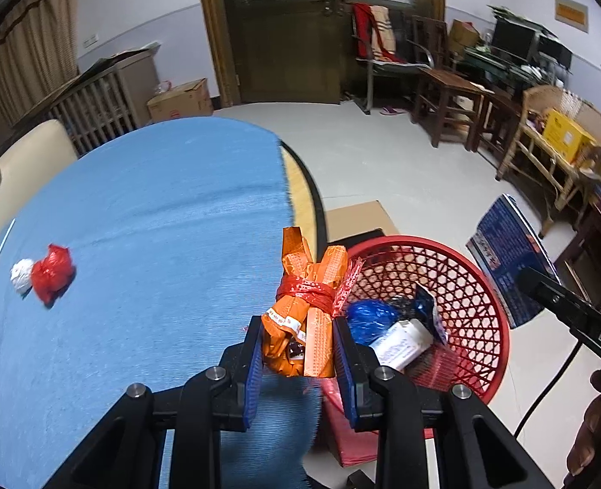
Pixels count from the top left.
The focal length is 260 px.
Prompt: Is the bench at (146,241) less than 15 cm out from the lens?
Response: No.

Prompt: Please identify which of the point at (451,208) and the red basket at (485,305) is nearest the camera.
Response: red basket at (485,305)

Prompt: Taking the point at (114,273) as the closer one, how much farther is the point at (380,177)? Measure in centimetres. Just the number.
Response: 110.4

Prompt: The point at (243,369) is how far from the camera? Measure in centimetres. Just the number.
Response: 7.8

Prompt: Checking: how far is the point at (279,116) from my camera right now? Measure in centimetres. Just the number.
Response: 200.4

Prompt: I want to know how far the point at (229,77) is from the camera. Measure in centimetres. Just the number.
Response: 207.3

